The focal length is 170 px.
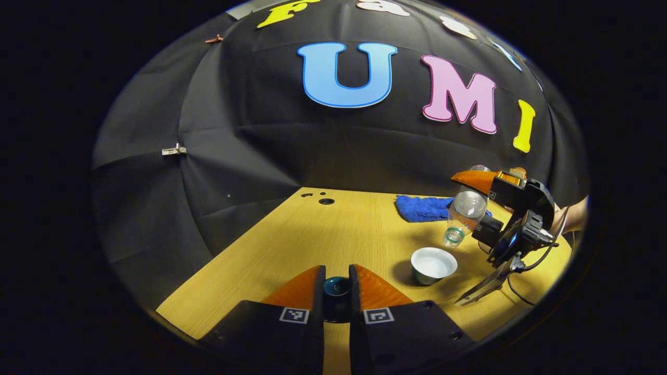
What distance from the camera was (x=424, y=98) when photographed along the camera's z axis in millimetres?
408

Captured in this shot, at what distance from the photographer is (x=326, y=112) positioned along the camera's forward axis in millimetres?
494

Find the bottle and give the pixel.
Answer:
(464,211)

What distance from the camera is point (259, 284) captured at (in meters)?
0.214

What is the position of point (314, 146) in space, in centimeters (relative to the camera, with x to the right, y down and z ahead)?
(-6.9, -17.4, 56.8)

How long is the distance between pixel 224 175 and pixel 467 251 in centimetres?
83.7

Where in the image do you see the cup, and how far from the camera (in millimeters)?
(433,264), 222 millimeters

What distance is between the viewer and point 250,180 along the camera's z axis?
0.611m

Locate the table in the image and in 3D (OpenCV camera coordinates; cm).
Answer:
(333, 229), at (0.0, 11.6, 41.0)

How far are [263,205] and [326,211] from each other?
1.046ft

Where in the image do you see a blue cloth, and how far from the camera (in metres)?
(423, 207), 0.479 metres

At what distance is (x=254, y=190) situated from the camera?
631 millimetres

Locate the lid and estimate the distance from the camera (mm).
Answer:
(336, 286), 98 mm

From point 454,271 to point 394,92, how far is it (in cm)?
55.6

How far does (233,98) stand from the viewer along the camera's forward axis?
0.471 m

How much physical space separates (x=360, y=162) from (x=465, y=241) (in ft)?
1.474

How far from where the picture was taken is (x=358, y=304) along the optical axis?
6.9 centimetres

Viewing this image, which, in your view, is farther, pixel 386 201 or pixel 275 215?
pixel 386 201

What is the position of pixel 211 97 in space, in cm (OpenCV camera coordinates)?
(-49.9, -42.5, 42.5)

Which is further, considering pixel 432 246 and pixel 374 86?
pixel 374 86

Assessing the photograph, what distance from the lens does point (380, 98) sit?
0.436 metres

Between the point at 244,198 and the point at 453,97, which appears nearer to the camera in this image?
the point at 453,97
